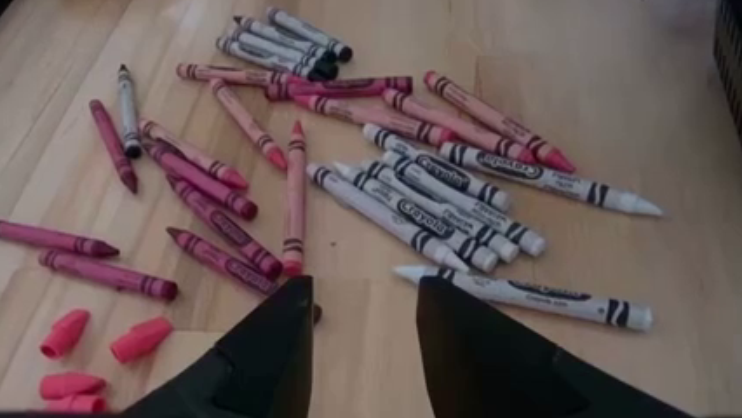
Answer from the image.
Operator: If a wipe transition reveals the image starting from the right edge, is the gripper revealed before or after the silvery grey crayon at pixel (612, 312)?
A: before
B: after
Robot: B
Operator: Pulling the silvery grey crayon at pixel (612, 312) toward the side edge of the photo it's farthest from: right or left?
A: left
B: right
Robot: A
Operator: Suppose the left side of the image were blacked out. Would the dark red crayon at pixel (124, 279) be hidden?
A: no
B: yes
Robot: B
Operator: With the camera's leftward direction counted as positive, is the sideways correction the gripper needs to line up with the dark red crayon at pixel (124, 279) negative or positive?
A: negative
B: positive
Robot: B
